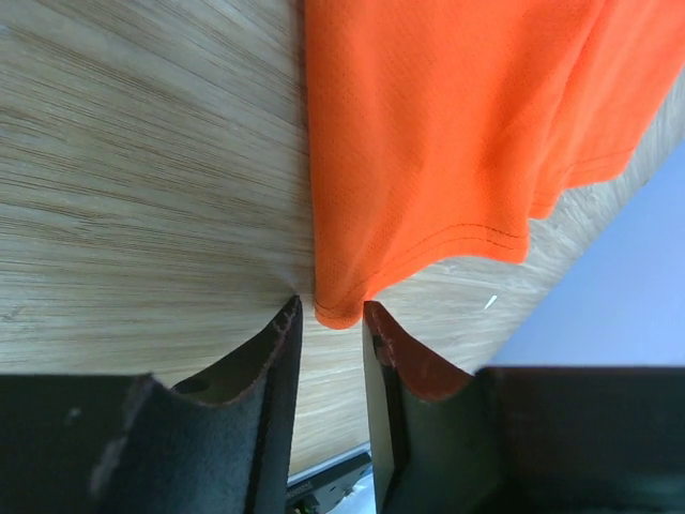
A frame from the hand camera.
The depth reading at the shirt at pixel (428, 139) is 12.9 centimetres.
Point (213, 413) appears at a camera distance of 4.3 centimetres.
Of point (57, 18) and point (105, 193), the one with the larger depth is point (105, 193).
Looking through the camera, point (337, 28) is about 8.8 centimetres away.
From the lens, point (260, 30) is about 8.2 centimetres away.
